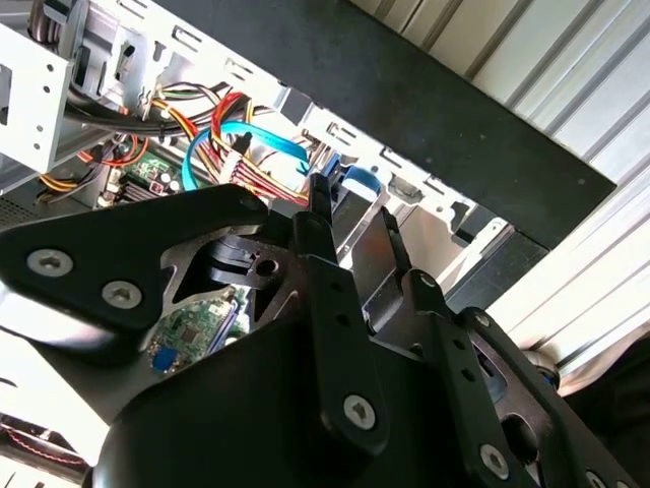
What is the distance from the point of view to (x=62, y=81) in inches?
6.72

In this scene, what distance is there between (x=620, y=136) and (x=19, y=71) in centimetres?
38.8

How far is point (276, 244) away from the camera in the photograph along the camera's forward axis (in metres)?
0.113

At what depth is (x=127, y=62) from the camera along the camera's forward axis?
26.5 centimetres

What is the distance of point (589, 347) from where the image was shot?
421 mm

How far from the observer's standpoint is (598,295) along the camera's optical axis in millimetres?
386

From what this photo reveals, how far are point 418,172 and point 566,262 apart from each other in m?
0.282

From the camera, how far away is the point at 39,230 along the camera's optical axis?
0.233 feet

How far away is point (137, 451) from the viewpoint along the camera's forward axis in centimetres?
5.2

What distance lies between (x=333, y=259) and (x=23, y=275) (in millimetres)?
68

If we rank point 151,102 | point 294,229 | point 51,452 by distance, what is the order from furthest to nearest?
point 51,452
point 151,102
point 294,229

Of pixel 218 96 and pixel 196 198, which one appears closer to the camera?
pixel 196 198

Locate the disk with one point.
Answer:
[359, 225]

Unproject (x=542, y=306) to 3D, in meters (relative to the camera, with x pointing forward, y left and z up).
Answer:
(0.402, -0.221, -0.065)

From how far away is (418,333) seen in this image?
10.3 cm

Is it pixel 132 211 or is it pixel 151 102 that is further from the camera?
pixel 151 102

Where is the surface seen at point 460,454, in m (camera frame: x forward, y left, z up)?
(0.067, -0.023, -0.036)
